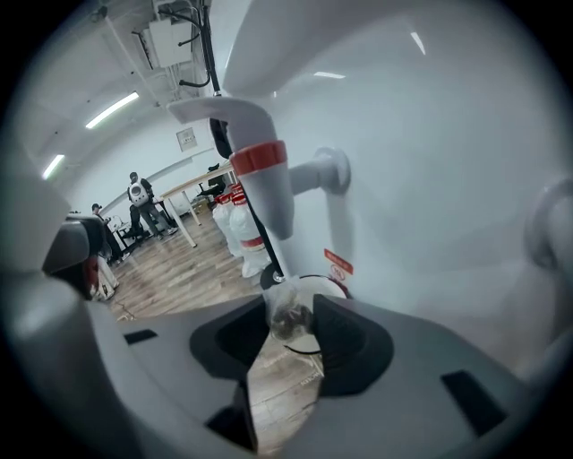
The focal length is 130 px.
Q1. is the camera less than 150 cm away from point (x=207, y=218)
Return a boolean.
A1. false

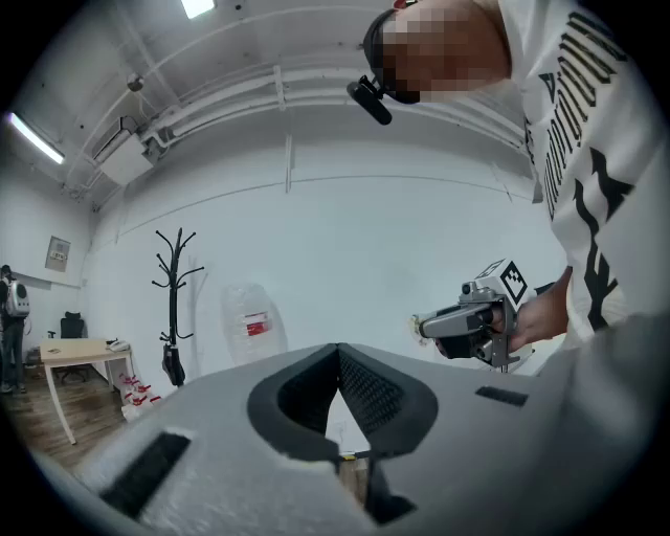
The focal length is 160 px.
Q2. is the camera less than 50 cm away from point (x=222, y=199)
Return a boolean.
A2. false

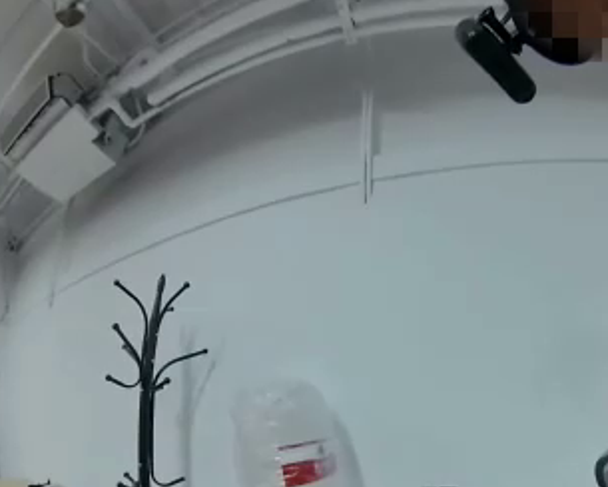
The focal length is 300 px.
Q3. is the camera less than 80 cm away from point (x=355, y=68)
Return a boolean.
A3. false

